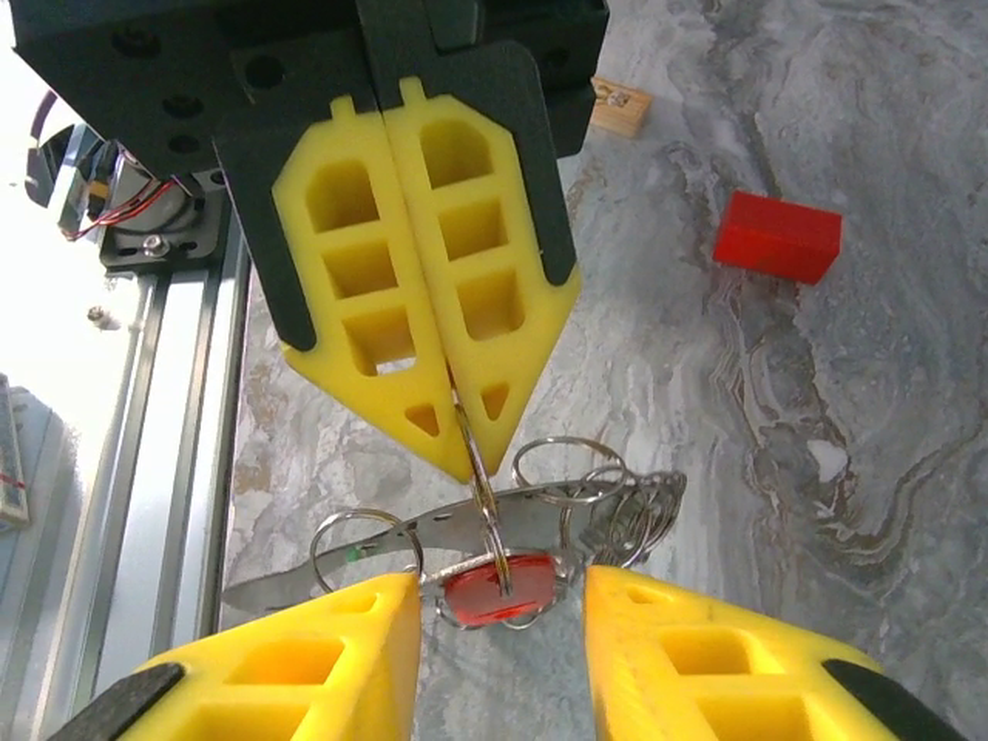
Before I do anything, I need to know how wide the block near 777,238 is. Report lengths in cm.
3.9 cm.

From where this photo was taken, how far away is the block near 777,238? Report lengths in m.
0.323 m.

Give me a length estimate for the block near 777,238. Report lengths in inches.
2.4 in.

